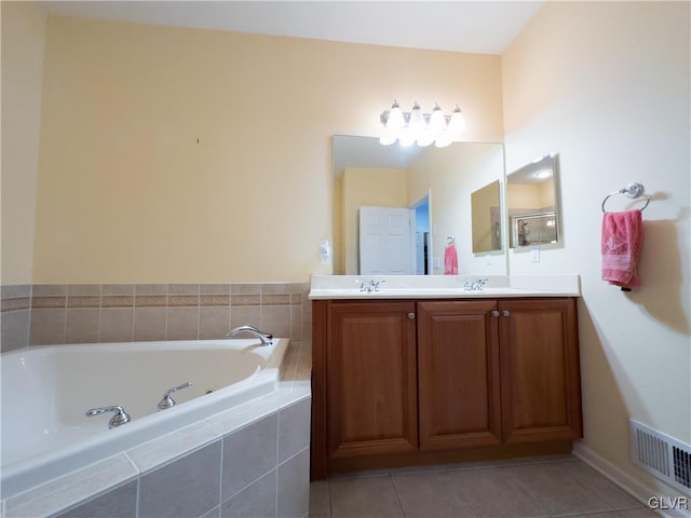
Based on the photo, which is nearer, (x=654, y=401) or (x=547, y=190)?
(x=654, y=401)

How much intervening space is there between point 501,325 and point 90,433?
2.05m

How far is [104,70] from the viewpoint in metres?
1.73

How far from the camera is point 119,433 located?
70 cm

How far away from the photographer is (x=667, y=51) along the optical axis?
1.08 metres

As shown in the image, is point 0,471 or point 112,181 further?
point 112,181

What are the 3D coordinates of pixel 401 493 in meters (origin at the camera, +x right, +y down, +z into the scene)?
(0.24, 1.03, 1.23)

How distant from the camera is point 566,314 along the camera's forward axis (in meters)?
1.47

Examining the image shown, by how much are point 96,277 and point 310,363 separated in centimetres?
139

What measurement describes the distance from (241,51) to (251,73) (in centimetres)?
17

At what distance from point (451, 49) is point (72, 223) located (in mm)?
2719

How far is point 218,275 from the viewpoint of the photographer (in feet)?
5.78

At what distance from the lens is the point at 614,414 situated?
1.28m

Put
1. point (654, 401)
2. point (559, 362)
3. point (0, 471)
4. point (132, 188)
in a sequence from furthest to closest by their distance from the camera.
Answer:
point (132, 188), point (559, 362), point (654, 401), point (0, 471)

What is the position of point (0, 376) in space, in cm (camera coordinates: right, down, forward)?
(-150, 51, 122)

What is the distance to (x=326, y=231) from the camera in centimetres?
186

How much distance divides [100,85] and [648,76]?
2.82 m

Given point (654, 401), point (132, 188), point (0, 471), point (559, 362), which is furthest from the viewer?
point (132, 188)

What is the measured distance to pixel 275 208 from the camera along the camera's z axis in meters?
1.82

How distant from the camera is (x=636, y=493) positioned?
1185 millimetres

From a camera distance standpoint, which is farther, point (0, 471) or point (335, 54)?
point (335, 54)

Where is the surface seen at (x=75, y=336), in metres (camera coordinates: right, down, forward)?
(-1.58, 0.45, 1.64)

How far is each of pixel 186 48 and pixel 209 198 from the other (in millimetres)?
993
